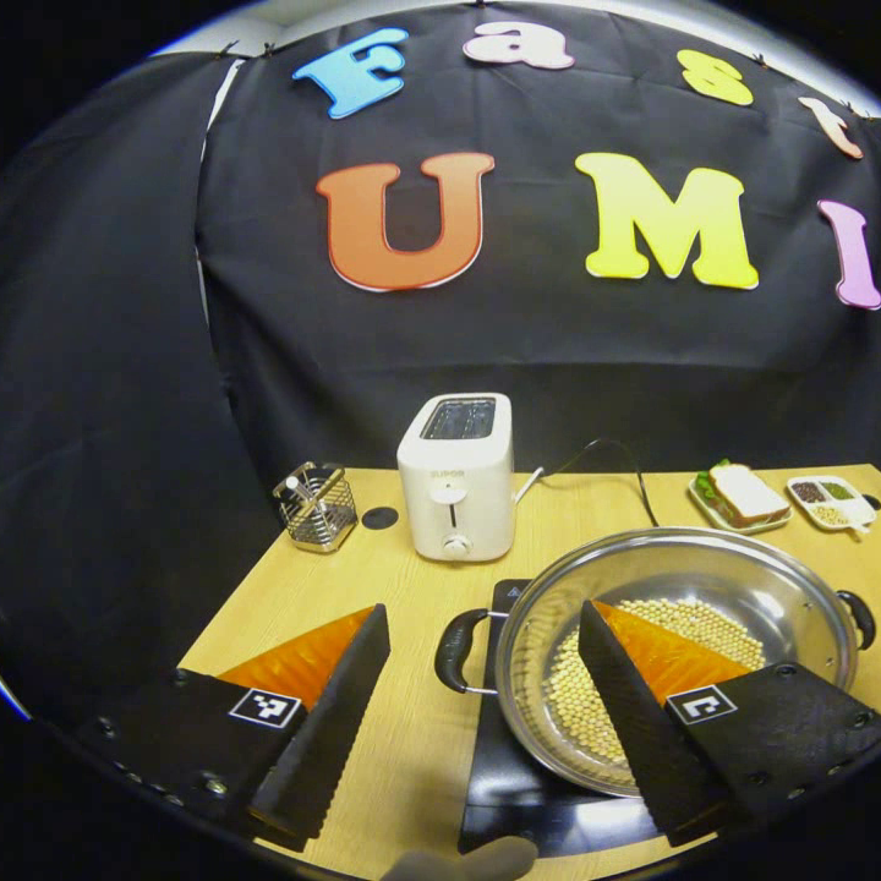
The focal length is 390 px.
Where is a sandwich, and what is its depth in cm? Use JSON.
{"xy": [734, 493], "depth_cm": 47.7}
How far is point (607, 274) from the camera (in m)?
0.560
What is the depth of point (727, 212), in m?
0.481
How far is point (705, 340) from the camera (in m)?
0.589
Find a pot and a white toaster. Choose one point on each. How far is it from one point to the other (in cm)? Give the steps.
Pot: pixel (713, 567), depth ≈ 29.6 cm
White toaster: pixel (458, 450), depth ≈ 39.7 cm
Difference across the image ≈ 26.2 cm
Depth difference = 39.7 − 29.6 = 10.1 cm
Total distance = √(difference across the image² + depth difference²) = √(26.2² + 10.1²) = 28.1 cm
